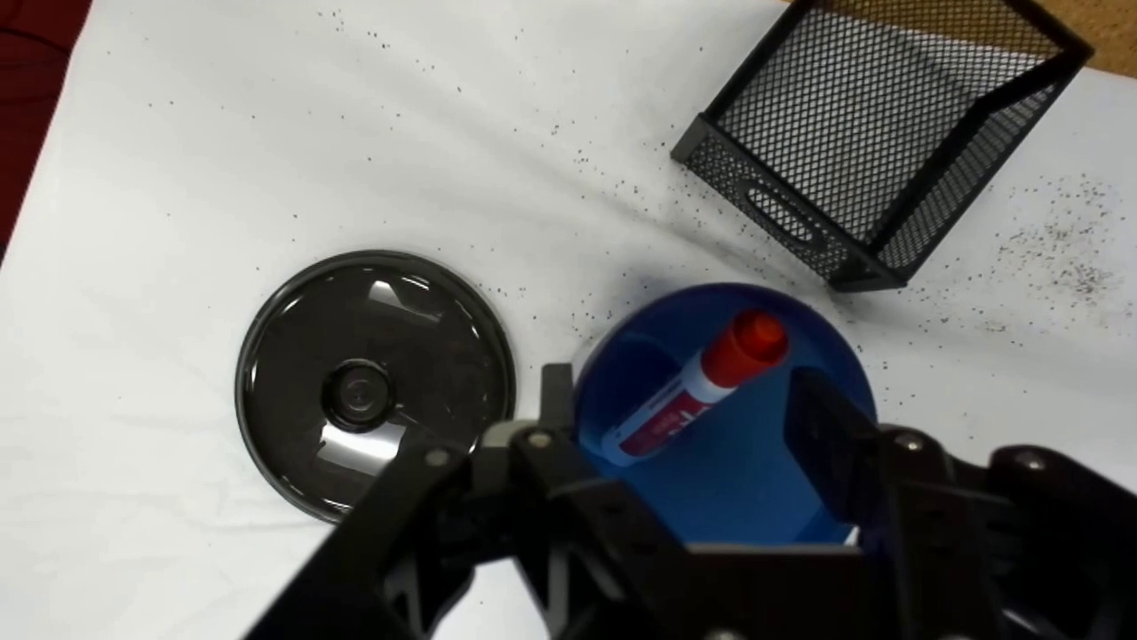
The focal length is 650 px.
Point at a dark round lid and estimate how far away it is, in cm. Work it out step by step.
Location: (377, 361)
Edges: (243, 438), (485, 305)
Size in pixels = √((485 − 243)² + (438 − 305)²) = 276 px
Physical size ≈ 11.8 cm
Distance from the camera = focal length × physical size ÷ size in pixels = 650 × 11.8 ÷ 276 = 27.8 cm
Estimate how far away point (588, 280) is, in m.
0.288
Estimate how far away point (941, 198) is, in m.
0.264
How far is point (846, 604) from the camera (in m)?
0.086
